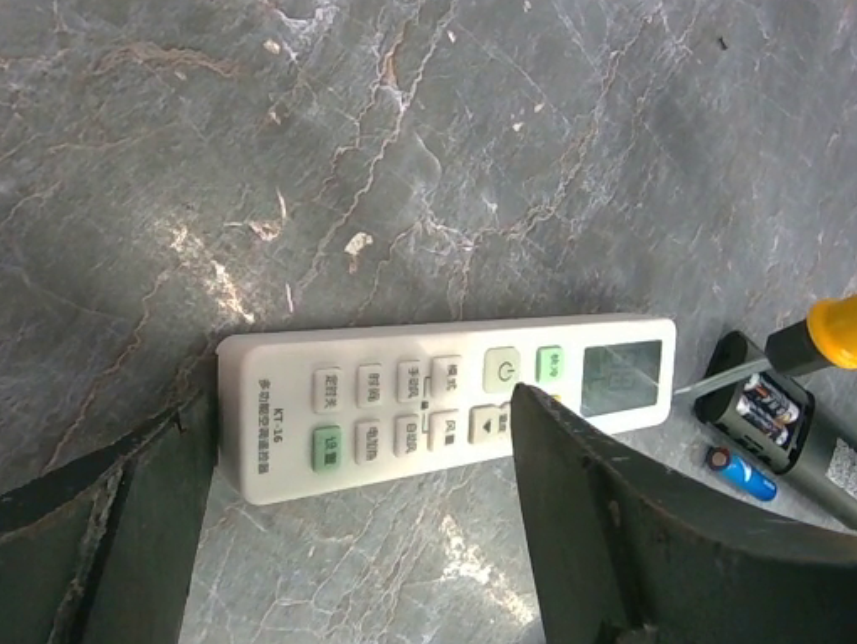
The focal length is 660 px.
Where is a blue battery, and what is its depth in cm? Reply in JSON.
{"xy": [723, 461], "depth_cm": 26.1}
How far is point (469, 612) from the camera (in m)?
0.205
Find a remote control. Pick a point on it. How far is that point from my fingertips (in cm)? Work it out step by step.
Where the fingertips would meet: at (359, 402), depth ≈ 14.9 cm
Remote control: at (335, 407), depth ≈ 15.0 cm
Ahead = object depth − fingertip depth = 15.0 − 14.9 = 0.1 cm
Right of the fingertips ≈ -0.6 cm
Down from the fingertips ≈ 0.1 cm
Total distance = √(ahead² + right² + down²) = √(0.1² + (-0.6)² + 0.1²) = 0.6 cm
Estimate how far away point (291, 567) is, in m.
0.170
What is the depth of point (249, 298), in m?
0.156
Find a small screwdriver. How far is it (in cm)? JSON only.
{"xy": [847, 332], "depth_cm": 16.5}
